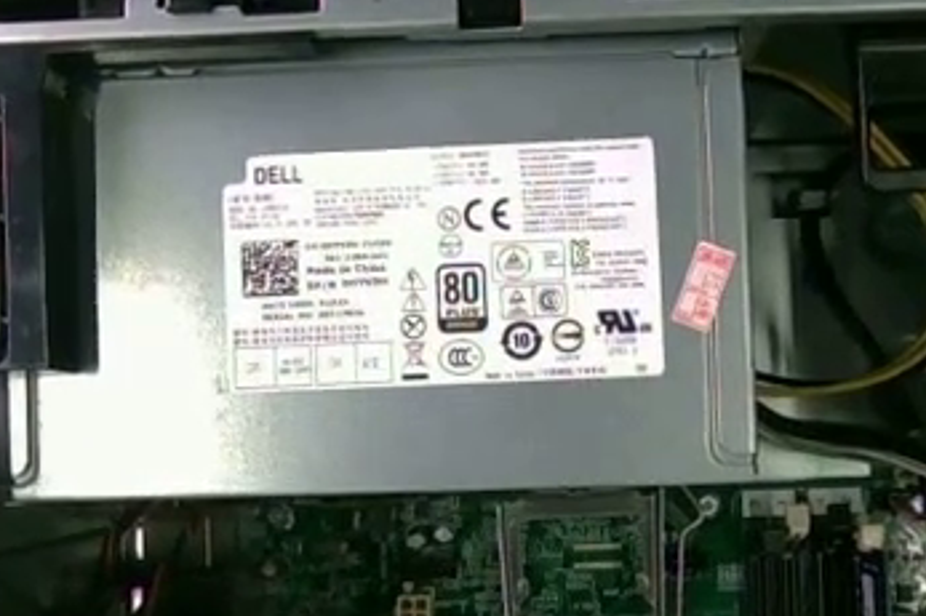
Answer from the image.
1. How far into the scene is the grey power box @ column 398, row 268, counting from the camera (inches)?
7.4
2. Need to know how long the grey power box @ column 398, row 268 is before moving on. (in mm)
116
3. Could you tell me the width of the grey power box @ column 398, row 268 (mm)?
79
